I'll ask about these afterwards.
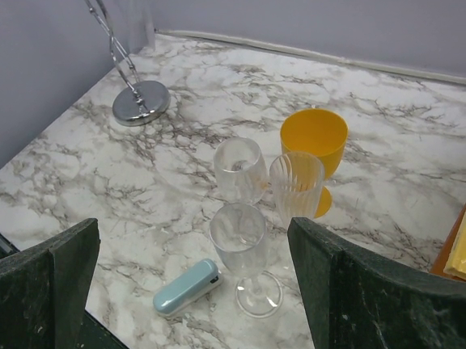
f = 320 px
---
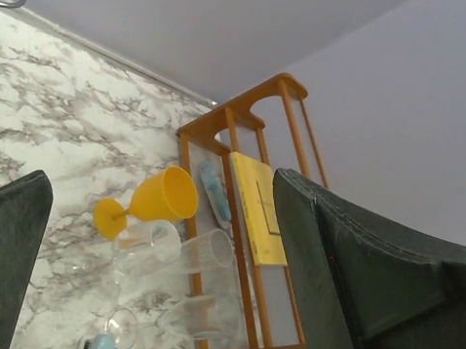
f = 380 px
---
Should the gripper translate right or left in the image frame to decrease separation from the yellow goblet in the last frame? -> Left.
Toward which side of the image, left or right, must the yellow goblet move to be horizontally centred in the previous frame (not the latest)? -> Left.
